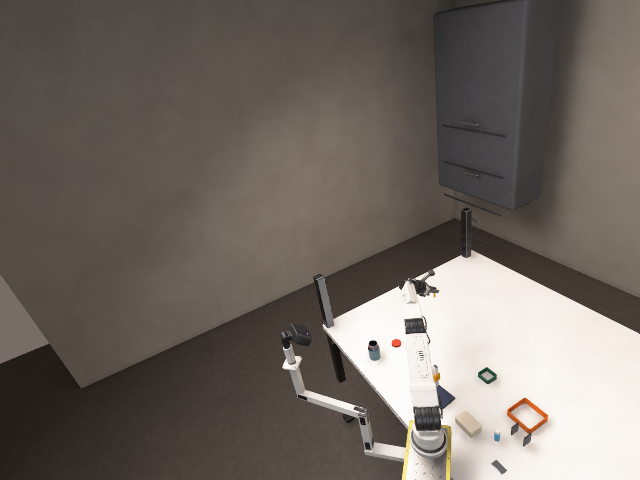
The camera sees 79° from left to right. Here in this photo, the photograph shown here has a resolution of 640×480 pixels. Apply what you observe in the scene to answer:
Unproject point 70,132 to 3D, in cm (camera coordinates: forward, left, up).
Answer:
(275.3, 176.7, 76.1)

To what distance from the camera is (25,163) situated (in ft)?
8.86

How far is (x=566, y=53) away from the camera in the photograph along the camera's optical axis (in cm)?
301.6

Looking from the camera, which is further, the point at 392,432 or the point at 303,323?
the point at 303,323

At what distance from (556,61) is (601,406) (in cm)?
269.9

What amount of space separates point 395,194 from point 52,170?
10.359 feet

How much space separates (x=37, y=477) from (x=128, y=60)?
3.05 m

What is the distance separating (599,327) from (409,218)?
2736mm

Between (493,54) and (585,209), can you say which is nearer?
(493,54)

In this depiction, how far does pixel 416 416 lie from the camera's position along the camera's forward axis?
1358 mm

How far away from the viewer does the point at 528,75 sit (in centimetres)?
276.2

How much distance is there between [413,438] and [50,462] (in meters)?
2.89

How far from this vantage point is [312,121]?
3.56 meters

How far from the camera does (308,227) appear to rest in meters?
3.96

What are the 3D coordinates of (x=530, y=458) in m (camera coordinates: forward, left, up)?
(1.462, -0.792, -0.822)

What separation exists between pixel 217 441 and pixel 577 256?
3456 mm

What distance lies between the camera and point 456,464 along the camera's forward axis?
149.1cm

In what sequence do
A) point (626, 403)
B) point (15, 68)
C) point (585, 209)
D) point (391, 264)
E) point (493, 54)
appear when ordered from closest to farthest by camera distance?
point (626, 403) → point (15, 68) → point (493, 54) → point (585, 209) → point (391, 264)

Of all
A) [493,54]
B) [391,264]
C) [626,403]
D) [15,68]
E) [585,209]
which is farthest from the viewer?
[391,264]

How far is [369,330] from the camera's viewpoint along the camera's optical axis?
7.216 feet

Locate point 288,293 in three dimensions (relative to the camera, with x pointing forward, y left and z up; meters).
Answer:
(4.150, 0.336, -0.571)

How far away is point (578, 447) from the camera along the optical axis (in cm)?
146.5
